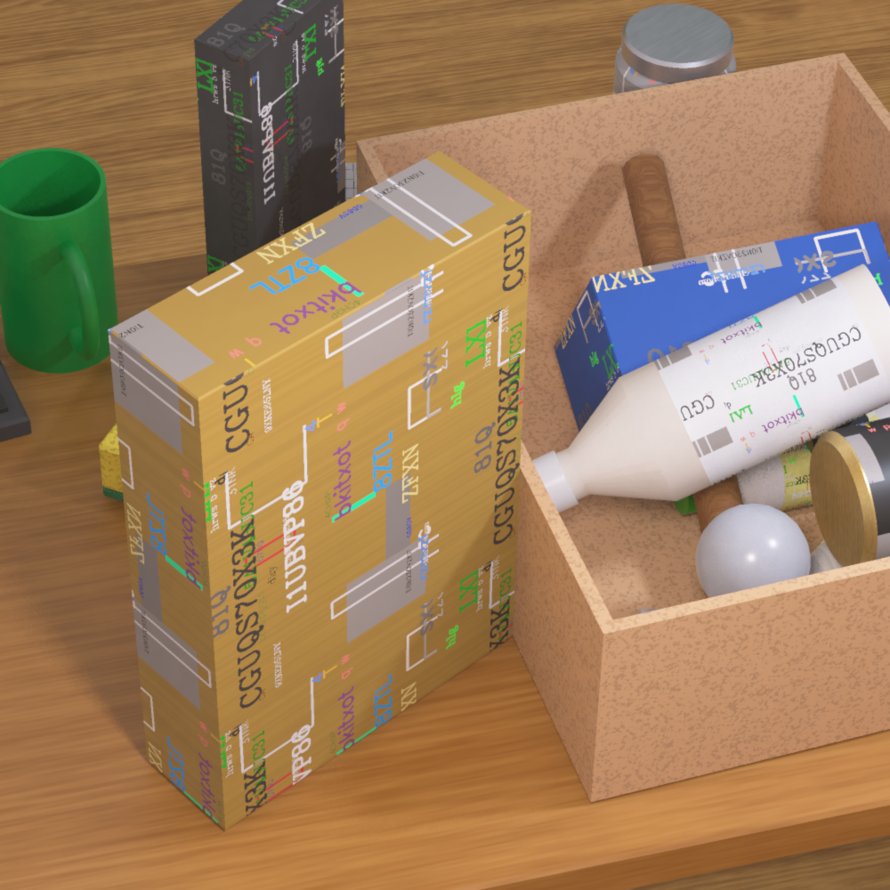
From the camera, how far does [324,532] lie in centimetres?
125.9

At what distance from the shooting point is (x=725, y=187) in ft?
5.410

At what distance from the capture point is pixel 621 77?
5.321 ft

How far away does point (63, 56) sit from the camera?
298.8cm

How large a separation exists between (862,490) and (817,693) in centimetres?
10.3

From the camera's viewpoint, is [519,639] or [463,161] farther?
[463,161]

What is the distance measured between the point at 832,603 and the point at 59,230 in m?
0.489

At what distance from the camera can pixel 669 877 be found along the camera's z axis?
53.10 inches

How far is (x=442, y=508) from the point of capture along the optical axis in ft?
4.326

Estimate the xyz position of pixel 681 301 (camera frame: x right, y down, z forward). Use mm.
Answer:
(126, -77, 1464)

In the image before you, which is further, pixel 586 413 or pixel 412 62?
pixel 412 62

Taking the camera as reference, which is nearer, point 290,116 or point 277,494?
point 277,494

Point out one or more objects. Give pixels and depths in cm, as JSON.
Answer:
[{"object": "ball", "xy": [750, 550], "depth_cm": 133.7}]

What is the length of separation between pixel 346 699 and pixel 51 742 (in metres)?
0.154

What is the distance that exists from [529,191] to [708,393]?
289 millimetres

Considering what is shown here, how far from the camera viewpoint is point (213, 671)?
1257 millimetres

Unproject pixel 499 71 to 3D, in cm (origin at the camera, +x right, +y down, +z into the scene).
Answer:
(5.9, -40.5, 297.9)

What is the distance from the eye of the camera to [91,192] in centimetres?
156.3
